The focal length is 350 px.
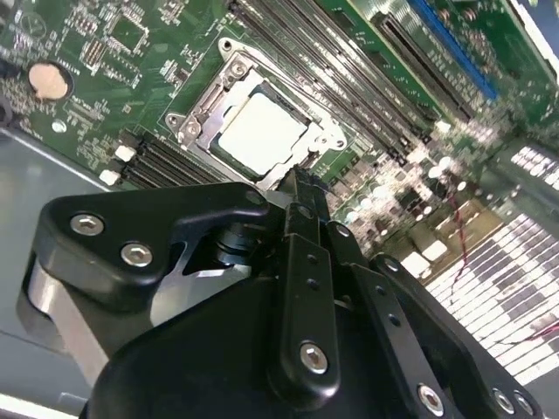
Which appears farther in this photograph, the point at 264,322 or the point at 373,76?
the point at 373,76

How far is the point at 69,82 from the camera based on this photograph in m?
0.20

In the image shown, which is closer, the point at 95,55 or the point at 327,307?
the point at 327,307

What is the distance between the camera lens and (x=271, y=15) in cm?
18.8

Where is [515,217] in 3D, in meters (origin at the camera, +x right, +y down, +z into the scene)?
(0.161, 0.007, 0.232)

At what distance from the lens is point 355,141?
0.23 m

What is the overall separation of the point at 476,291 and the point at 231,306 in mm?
211

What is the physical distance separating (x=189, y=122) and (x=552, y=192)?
22.3 cm

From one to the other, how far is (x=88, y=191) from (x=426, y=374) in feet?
0.72

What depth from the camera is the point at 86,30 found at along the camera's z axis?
187 millimetres

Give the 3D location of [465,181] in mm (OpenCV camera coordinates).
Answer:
(139, -20, 255)

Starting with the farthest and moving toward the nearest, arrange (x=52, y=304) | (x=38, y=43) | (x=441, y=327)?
(x=38, y=43)
(x=441, y=327)
(x=52, y=304)

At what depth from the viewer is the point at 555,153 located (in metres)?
0.21

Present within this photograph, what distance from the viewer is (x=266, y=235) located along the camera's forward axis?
4.36 inches

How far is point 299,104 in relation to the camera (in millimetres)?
215

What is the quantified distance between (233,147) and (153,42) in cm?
7.4

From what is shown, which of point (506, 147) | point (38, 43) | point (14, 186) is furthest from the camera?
point (506, 147)

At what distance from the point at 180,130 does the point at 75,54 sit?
69 millimetres

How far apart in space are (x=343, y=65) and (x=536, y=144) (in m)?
0.14

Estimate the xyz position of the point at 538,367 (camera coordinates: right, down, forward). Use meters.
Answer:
(0.137, 0.084, 0.180)

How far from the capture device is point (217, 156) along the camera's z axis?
227 millimetres

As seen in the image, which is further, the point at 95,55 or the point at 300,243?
the point at 95,55

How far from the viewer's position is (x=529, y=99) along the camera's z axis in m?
0.18
